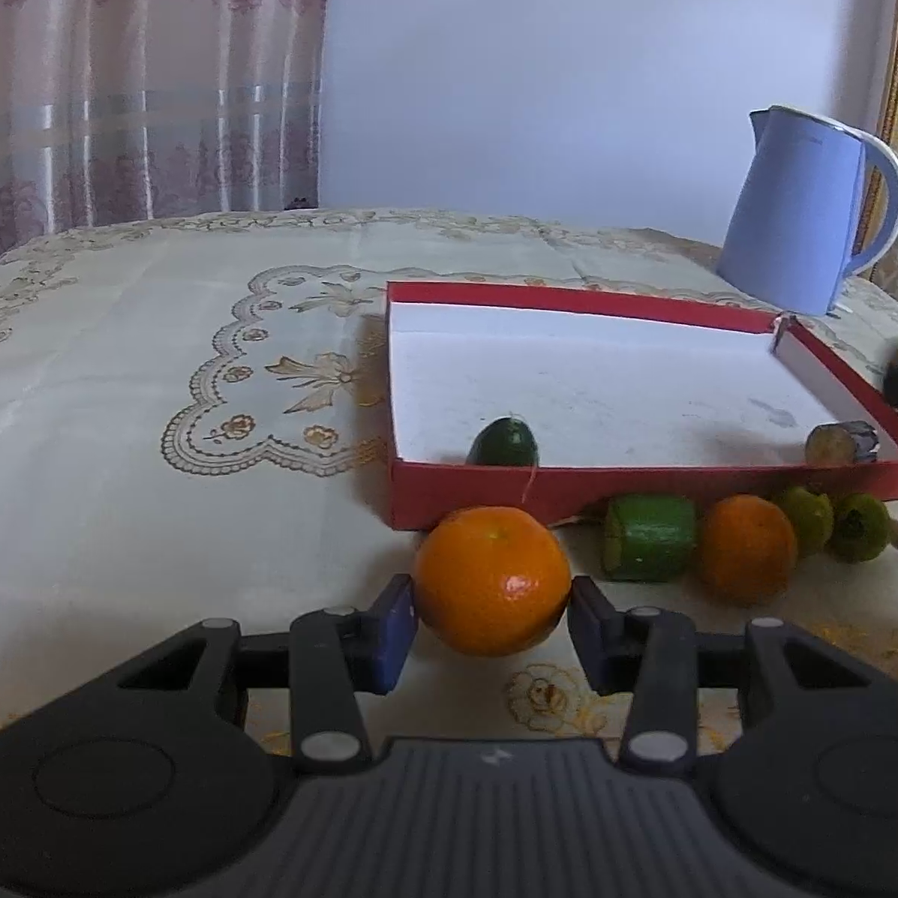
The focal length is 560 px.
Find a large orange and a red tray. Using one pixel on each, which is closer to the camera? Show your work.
Large orange: pixel (491, 578), depth: about 13.1 cm
Red tray: pixel (662, 480), depth: about 21.5 cm
Comparison: 13.1 < 21.5
Closer: large orange
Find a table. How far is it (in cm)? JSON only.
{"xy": [100, 426], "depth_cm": 23.8}
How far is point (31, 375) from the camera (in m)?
0.265
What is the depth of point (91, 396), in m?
0.257
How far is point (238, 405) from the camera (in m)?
0.270
